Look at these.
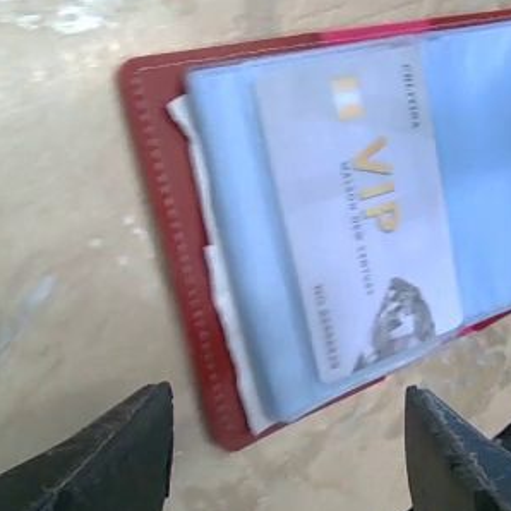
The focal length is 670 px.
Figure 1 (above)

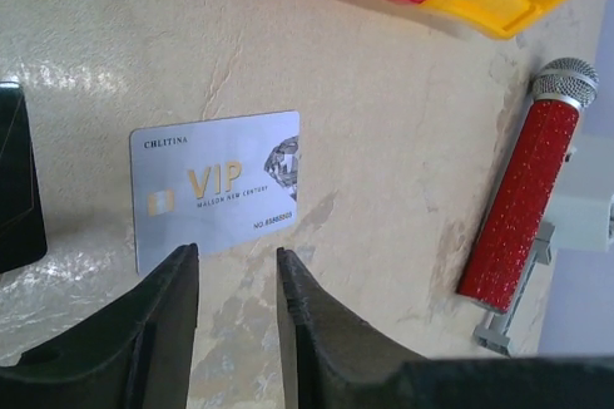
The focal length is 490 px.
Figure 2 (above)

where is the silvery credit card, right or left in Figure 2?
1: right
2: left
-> 2
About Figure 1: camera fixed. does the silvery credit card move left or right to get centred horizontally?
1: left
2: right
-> 1
